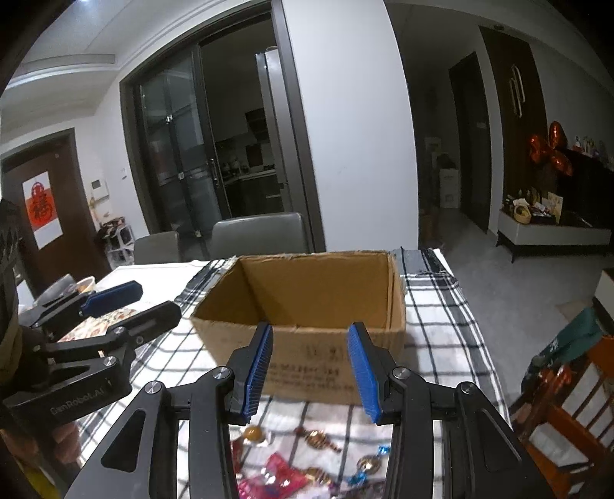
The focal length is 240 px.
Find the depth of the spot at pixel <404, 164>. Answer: 116.8cm
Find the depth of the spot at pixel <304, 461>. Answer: 20.8cm
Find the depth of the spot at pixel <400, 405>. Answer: 6.4cm
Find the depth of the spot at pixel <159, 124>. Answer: 138.1cm
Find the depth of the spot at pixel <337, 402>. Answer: 27.0cm
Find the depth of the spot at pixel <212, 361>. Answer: 37.3cm
